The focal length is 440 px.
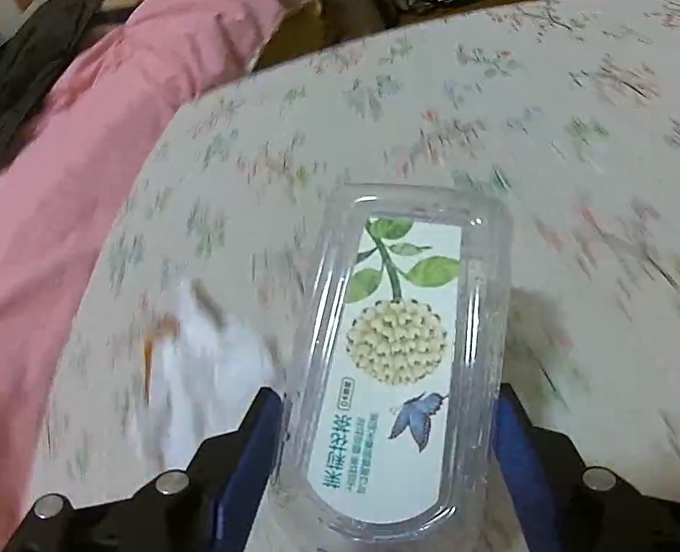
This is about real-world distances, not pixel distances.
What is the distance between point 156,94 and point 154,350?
1.068ft

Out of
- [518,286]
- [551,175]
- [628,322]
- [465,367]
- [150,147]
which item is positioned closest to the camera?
[465,367]

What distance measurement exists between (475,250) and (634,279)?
8.4cm

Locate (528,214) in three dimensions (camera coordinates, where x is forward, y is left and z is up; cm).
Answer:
(18.5, -8.4, 2.8)

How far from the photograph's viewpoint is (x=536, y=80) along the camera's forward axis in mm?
226

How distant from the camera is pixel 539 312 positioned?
159 millimetres

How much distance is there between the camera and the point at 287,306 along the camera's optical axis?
0.710ft

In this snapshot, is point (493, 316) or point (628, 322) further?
point (628, 322)

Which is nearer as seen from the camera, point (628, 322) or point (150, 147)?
point (628, 322)

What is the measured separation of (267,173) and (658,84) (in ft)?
0.82

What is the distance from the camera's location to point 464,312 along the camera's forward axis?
0.351 ft

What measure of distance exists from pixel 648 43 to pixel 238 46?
457mm

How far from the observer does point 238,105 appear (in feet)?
1.17

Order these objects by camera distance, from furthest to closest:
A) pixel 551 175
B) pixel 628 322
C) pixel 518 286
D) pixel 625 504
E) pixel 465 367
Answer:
pixel 551 175
pixel 518 286
pixel 628 322
pixel 465 367
pixel 625 504

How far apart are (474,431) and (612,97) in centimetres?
20.7

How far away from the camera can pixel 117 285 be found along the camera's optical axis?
295mm

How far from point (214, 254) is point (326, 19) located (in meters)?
0.92

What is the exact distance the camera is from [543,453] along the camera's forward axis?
0.08 m

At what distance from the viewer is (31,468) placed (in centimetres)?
24.8

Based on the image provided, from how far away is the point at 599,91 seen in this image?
202mm

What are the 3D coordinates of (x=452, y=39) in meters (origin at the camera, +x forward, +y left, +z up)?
(0.281, -0.078, 0.173)

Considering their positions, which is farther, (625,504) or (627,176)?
(627,176)

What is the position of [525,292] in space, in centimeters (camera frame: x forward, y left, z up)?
(16.6, -7.4, -0.7)
